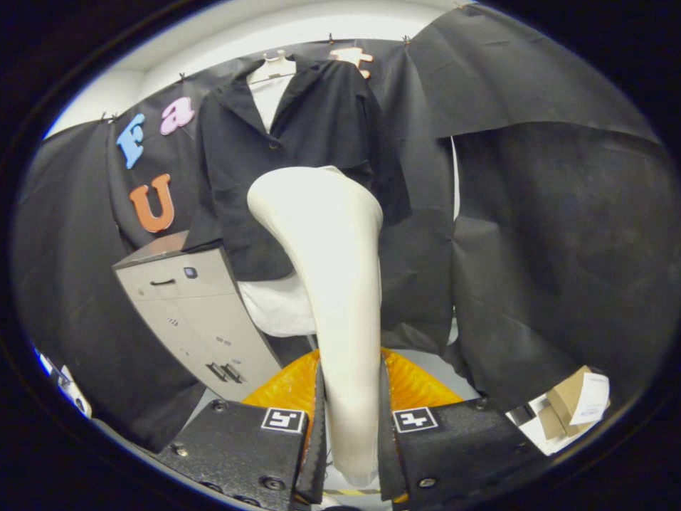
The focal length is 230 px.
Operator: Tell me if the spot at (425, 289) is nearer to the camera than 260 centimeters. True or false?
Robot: true
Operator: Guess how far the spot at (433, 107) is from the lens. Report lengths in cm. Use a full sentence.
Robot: In this image, the depth of the spot at (433, 107) is roughly 69.9 centimeters.
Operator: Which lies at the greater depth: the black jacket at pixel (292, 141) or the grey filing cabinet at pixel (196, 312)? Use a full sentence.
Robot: Of the black jacket at pixel (292, 141) and the grey filing cabinet at pixel (196, 312), the more remote from the camera is the grey filing cabinet.
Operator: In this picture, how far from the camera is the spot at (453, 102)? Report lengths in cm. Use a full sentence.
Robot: In camera coordinates, the spot at (453, 102) has a depth of 56.2 centimeters.
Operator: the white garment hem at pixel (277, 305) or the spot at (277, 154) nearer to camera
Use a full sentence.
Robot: Between the white garment hem at pixel (277, 305) and the spot at (277, 154), the lens is nearest to the spot at (277, 154).
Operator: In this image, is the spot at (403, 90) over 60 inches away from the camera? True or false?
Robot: false
